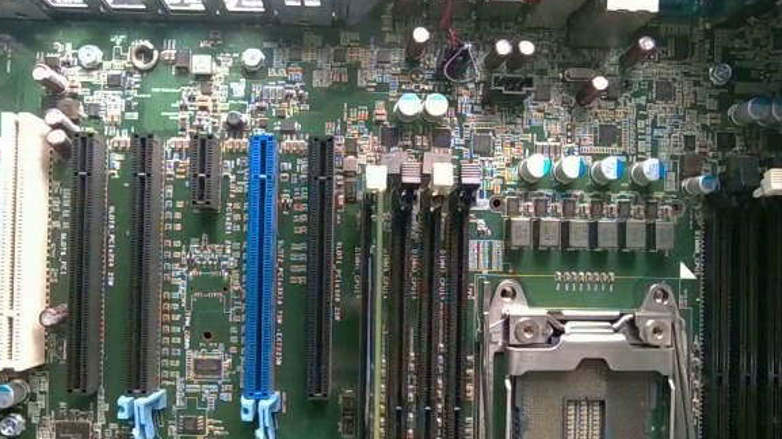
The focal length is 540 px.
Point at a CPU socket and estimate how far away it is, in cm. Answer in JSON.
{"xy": [588, 404], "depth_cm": 19.1}
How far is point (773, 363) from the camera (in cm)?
19.1
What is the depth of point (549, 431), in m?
0.19
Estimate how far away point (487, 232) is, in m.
0.19
